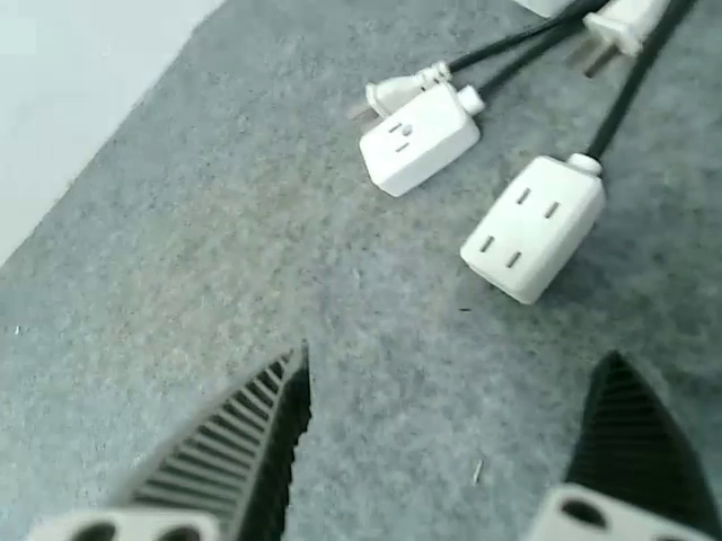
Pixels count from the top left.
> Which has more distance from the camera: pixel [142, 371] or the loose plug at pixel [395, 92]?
Pixel [142, 371].
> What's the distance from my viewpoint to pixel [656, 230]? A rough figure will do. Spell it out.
Seventeen centimetres.
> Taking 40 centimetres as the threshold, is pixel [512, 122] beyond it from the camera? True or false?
False.
